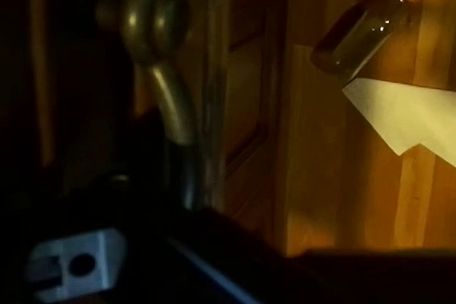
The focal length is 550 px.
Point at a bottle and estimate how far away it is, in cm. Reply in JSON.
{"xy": [375, 18], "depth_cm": 87.5}
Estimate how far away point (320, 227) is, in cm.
105.0
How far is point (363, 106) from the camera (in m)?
0.948
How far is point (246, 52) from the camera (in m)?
0.705
